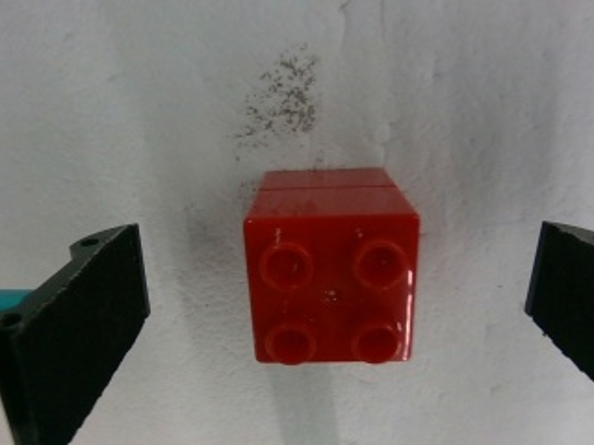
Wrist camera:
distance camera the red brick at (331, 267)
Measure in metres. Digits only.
0.071
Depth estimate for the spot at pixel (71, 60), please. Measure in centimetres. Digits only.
10.0
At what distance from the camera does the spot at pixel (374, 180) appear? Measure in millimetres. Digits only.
82
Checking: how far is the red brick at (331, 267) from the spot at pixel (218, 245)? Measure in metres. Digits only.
0.055
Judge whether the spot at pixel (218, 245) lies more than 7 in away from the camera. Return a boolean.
false
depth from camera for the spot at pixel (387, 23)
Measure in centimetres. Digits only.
9.5
